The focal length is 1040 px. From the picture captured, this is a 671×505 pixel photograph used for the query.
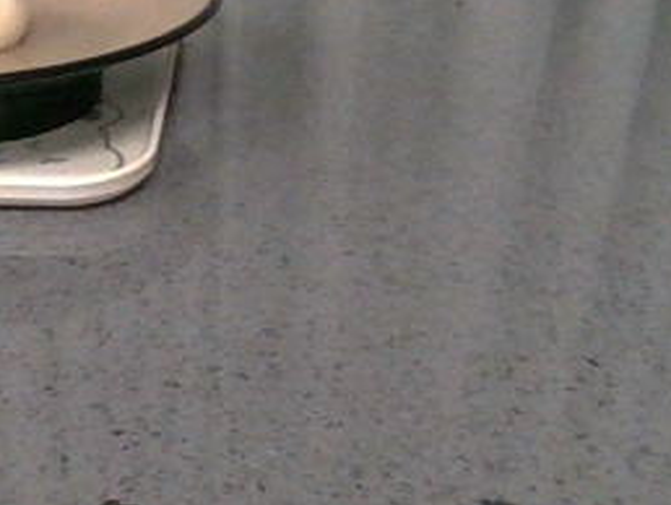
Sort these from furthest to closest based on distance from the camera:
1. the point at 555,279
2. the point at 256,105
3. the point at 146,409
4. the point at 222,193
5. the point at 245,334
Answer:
the point at 256,105 → the point at 222,193 → the point at 555,279 → the point at 245,334 → the point at 146,409

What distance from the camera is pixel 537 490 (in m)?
0.27

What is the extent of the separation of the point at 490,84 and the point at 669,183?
0.13m

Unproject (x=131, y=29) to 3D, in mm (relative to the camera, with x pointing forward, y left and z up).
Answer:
(487, 97, 105)

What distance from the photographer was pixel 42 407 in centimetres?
28.4

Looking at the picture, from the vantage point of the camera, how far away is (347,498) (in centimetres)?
26.3

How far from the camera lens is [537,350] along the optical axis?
1.081ft

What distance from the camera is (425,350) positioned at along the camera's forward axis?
32.6 centimetres

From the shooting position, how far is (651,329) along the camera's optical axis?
0.34 m

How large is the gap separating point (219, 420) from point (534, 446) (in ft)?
0.28

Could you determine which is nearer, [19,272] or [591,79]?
[19,272]

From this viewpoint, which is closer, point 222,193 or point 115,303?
point 115,303

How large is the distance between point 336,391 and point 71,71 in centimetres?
16.3

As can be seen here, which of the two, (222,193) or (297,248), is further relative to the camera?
(222,193)

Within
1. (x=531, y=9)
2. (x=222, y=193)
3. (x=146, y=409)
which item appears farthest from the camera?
(x=531, y=9)

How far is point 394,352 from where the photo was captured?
32.4 centimetres

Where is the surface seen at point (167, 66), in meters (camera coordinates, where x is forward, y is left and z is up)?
(0.515, 0.084, 0.093)

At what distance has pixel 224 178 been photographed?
1.395 ft

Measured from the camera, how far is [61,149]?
0.43 meters

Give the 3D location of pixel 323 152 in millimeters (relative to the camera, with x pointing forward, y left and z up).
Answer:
(453, 6, 43)

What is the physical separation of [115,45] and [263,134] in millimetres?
84

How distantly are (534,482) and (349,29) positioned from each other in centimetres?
38.7

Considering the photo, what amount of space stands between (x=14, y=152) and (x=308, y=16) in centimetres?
25.3
